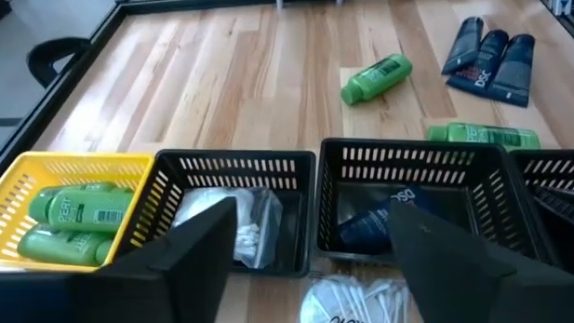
What distance is point (244,191) from the camera at?
29.4 centimetres.
Tell me the distance from the camera to point (402,184).
29.9 centimetres.
Next: depth of point (416,123) minus depth of point (464,306).
28.2 centimetres.
I'd like to know which is nearer the camera: point (122,58) or point (167,175).
Point (167,175).
For this image, determine the depth of point (285,180).
29.7 centimetres.
